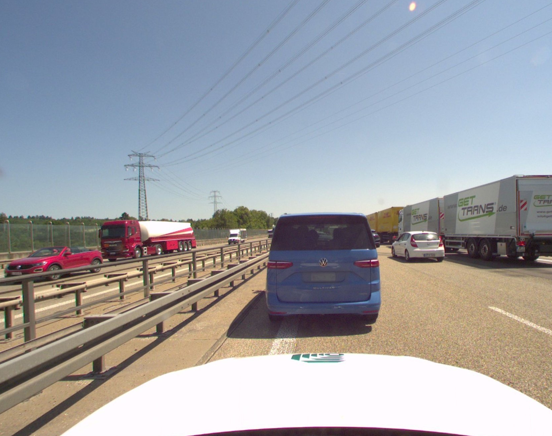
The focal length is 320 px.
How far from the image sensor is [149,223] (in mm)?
32350

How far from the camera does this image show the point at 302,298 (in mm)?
4863

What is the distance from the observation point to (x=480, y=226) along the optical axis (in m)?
14.8

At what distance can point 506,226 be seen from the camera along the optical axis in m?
12.5

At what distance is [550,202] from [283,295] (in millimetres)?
12833

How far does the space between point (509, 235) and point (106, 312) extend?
1428 centimetres

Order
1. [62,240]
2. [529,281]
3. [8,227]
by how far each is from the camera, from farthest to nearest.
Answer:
[62,240] → [8,227] → [529,281]

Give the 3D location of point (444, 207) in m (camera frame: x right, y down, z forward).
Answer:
(10.49, -0.64, 18.84)

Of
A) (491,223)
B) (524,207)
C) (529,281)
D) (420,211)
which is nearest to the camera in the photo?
(529,281)

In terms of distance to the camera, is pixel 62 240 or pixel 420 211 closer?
pixel 420 211

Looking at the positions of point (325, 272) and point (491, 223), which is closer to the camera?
point (325, 272)

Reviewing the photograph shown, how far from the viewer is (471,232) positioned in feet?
51.2

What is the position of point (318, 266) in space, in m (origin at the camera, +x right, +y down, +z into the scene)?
(0.68, 0.73, 4.85)

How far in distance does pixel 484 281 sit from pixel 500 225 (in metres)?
5.84

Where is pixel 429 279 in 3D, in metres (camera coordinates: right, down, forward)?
(4.79, 1.87, 9.39)

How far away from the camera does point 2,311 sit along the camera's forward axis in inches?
212

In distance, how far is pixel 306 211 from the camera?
5.19 m

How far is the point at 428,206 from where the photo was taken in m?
21.9

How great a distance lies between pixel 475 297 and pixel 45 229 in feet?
114

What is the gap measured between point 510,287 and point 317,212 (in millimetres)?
6022

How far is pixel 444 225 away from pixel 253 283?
14742 millimetres

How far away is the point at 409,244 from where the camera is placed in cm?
1485

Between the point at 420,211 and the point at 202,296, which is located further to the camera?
the point at 420,211
